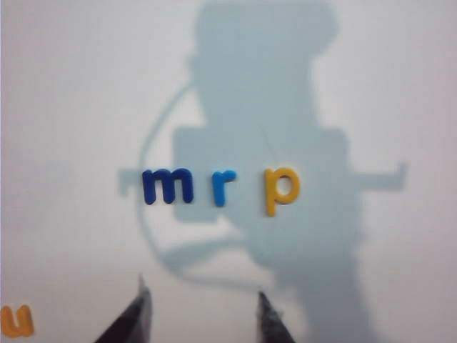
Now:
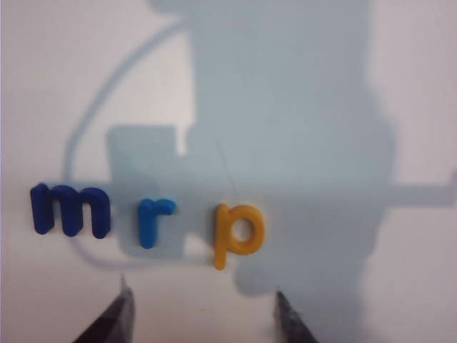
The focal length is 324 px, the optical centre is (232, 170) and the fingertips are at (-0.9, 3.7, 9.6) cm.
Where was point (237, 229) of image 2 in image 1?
[281, 184]
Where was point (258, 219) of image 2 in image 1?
[294, 174]
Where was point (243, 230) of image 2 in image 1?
[285, 185]
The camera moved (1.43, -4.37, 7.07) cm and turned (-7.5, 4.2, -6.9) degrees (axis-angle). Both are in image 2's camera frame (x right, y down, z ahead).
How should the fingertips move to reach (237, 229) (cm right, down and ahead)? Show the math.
Match in image 1: (281, 184)
Lens distortion: small
Without the rotation = (281, 184) rotated by (7.5, -4.2, 6.9) degrees = (258, 146)
Shift in y = 146 - 229 = -83 px
Pixels from centre = 146 - 170 = -24 px
Depth = (focal length * move down - pixels from centre * move ahead) / shift = (324 * (-4.37) - (-24) * 7.07) / (-83) = (-1415.88 - (-169.68)) / (-83) = -1246.2 / (-83) = 15.0 cm
Right of the camera = (x - centre x) * depth / focal length = (237 - 232) * 15.0 / 324 = 0.2 cm
Down from the camera = (y - centre y) * depth / focal length = (229 - 170) * 15.0 / 324 = 2.7 cm
From the fingertips = (right, down, depth) - fingertips = (0.2, 2.7, 15.0) - (-0.9, 3.7, 9.6) = (1.1, -1.0, 5.4) cm
Between the fingers? no
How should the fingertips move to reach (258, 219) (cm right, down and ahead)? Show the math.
Match in image 1: (294, 174)
Lens distortion: small
Without the rotation = (294, 174) rotated by (7.5, -4.2, 6.9) degrees = (272, 138)
Shift in y = 138 - 219 = -81 px
Pixels from centre = 138 - 170 = -32 px
Depth = (focal length * move down - pixels from centre * move ahead) / shift = (324 * (-4.37) - (-32) * 7.07) / (-81) = (-1415.88 - (-226.24)) / (-81) = -1189.64 / (-81) = 14.7 cm
Right of the camera = (x - centre x) * depth / focal length = (258 - 232) * 14.7 / 324 = 1.2 cm
Down from the camera = (y - centre y) * depth / focal length = (219 - 170) * 14.7 / 324 = 2.2 cm
From the fingertips = (right, down, depth) - fingertips = (1.2, 2.2, 14.7) - (-0.9, 3.7, 9.6) = (2.1, -1.5, 5.1) cm
Between the fingers? no
